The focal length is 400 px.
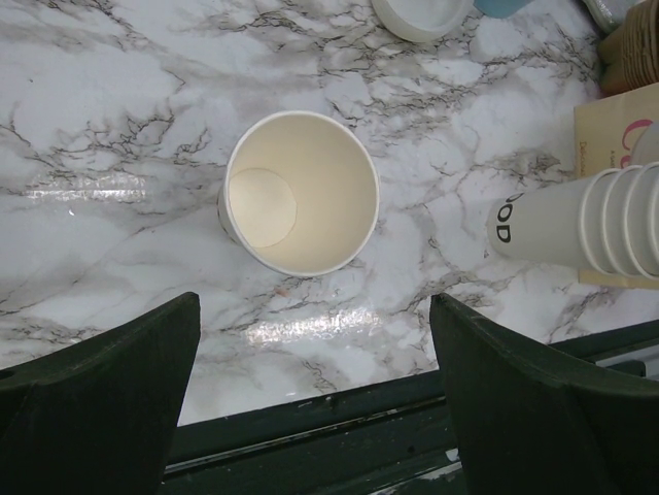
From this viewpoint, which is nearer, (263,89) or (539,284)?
(263,89)

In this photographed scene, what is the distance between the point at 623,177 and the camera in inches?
11.57

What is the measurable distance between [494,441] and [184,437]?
0.270 m

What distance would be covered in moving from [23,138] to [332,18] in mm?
248

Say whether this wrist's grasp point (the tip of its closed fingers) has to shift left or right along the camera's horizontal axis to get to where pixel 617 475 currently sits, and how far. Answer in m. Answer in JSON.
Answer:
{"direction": "right", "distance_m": 0.047}

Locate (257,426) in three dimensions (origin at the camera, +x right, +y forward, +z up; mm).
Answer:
(-60, 323, -140)

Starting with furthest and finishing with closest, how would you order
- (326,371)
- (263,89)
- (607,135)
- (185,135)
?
(607,135)
(326,371)
(263,89)
(185,135)

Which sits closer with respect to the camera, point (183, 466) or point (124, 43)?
point (124, 43)

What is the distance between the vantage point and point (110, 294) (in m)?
0.274

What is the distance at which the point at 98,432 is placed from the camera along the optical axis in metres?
0.085

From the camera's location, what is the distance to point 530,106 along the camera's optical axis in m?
0.439

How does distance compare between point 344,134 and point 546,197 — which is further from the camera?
point 546,197

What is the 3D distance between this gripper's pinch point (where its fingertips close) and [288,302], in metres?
0.182

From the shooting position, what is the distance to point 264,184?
1.031 ft

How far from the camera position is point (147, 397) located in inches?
4.20

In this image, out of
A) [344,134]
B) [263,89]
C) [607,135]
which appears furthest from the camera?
[607,135]

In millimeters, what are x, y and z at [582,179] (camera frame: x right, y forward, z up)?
(206, 330, 60)

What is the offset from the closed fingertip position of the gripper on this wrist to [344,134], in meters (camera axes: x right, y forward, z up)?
(0.013, 0.075, 0.084)

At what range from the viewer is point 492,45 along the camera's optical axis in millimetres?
414

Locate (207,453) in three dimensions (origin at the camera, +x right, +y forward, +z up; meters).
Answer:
(-0.096, 0.307, -0.154)

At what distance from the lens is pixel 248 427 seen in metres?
0.320

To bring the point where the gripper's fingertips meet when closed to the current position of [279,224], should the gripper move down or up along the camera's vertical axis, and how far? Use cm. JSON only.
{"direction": "up", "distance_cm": 4.1}

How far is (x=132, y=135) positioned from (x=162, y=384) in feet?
0.719

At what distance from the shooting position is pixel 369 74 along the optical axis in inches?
13.93

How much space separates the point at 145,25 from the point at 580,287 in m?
0.514

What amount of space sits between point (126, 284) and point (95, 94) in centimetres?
12.9

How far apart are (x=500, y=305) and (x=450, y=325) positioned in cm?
33.4
